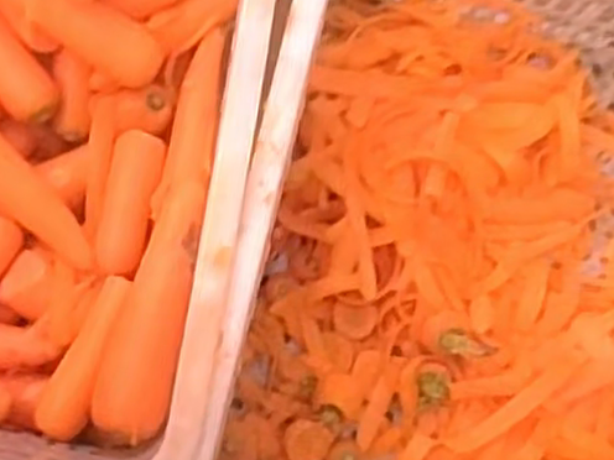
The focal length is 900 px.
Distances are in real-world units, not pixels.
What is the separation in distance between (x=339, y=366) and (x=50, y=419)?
0.799ft

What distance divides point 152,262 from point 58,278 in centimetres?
7.1

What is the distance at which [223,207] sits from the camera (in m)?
0.468

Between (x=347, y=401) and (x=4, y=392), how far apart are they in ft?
0.887

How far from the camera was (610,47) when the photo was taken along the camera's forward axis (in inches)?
31.52

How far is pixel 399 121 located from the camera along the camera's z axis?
2.321ft

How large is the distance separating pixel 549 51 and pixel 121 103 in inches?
14.03

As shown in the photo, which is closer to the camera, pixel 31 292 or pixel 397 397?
pixel 31 292

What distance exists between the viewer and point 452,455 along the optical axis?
716 millimetres

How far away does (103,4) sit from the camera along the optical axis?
62.5 centimetres

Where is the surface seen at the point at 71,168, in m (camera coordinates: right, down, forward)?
(-0.169, -0.044, 0.636)

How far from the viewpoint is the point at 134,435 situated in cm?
53.3

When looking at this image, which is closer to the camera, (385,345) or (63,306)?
(63,306)

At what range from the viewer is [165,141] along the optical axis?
0.642 m

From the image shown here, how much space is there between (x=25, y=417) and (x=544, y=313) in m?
0.406

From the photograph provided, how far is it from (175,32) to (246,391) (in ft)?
0.925

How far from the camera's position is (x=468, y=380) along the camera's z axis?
0.731 meters

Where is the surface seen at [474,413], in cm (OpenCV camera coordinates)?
(13.0, 14.5, 72.7)

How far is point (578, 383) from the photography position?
2.358 ft

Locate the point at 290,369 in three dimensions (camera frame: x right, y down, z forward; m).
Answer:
(-0.014, 0.111, 0.719)
